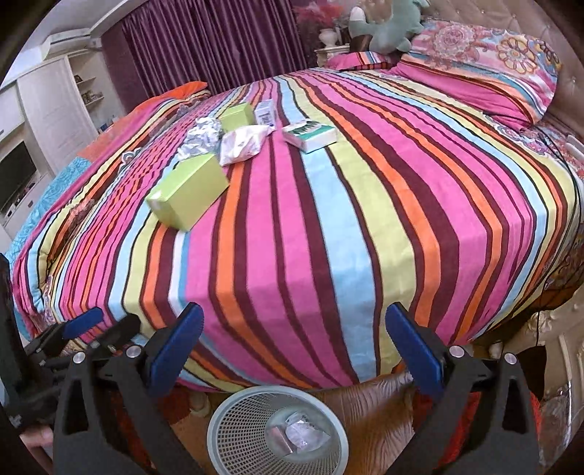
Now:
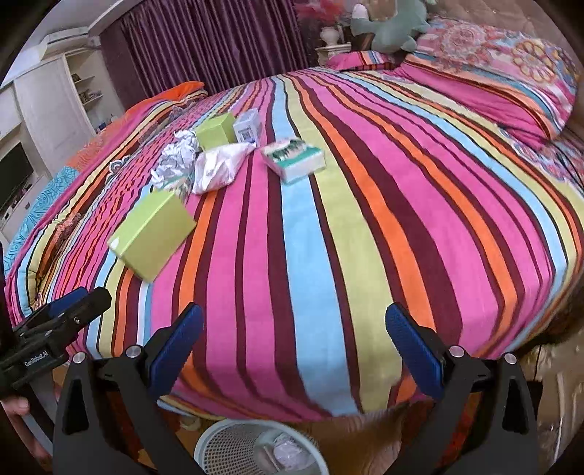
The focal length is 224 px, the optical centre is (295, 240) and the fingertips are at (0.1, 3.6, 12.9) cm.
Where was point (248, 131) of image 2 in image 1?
[267, 116]
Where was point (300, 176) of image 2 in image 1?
[316, 148]
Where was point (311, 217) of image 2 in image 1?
[330, 172]
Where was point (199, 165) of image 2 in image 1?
[227, 141]
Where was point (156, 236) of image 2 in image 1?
[192, 195]
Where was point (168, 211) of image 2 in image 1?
[206, 172]
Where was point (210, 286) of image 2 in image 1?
[249, 225]
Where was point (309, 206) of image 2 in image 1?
[328, 166]
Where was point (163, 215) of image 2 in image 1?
[201, 176]
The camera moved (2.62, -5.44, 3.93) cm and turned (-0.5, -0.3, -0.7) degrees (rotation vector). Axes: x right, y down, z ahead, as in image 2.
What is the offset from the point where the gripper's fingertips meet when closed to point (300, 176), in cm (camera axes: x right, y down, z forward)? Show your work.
Same point in image 1: (316, 148)
Lens distortion: too large to triangulate
Depth ≈ 23.3 cm
Right of the camera ≈ 0.6 cm
Down from the camera ≈ -6.8 cm
Offset = (right, down, depth) − fingertips = (0.6, -6.8, 23.3) − (0.1, 3.6, 12.9) = (0.5, -10.4, 10.4) cm
Between the fingers? no
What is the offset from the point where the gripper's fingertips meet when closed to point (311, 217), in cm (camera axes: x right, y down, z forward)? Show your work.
Same point in image 1: (330, 172)
Lens distortion: small
Corrected for the turn = (330, 172) rotated by (0.5, 0.3, 0.7) degrees = (332, 170)
Parallax in y = 170 − 217 = -47 px
Pixels from centre = 170 − 240 = -70 px
Depth = (focal length × move down − pixels from centre × move ahead) ÷ parallax = (224 × (-5.44) − (-70) × 3.93) ÷ (-47) = (-1218.56 − (-275.1)) ÷ (-47) = -943.46 ÷ (-47) = 20.1 cm
Right of the camera = (x − centre x) × depth ÷ focal length = (311 − 295) × 20.1 ÷ 224 = 1.4 cm
Down from the camera = (y − centre y) × depth ÷ focal length = (217 − 240) × 20.1 ÷ 224 = -2.1 cm
Offset = (right, down, depth) − fingertips = (1.4, -2.1, 20.1) − (0.1, 3.6, 12.9) = (1.3, -5.7, 7.2) cm
Between the fingers? no
